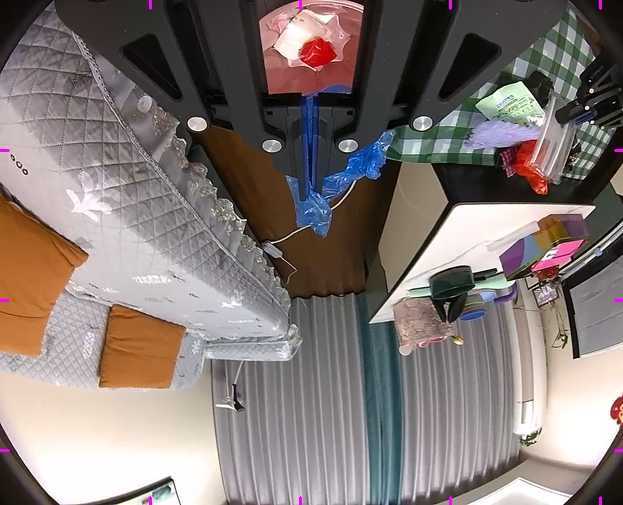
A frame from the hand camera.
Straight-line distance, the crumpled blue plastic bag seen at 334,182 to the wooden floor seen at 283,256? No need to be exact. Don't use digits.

Fifty-one inches.

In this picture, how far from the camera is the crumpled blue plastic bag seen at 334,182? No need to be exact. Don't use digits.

Five inches.

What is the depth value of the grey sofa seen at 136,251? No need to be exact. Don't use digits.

Fifteen inches.

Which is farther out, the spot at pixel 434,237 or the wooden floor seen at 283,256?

The wooden floor seen at 283,256.

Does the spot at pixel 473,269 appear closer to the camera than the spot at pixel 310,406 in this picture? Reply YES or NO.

YES.

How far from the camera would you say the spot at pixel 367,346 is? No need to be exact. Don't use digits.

Seventy-seven inches.

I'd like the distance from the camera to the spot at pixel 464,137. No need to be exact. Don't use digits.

Twelve inches.

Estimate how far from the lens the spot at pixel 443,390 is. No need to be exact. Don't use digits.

Sixty-five inches.

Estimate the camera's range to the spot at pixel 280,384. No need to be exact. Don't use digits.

Seventy-four inches.

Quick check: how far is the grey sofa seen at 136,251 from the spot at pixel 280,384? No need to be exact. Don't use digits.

Seventy-six inches.

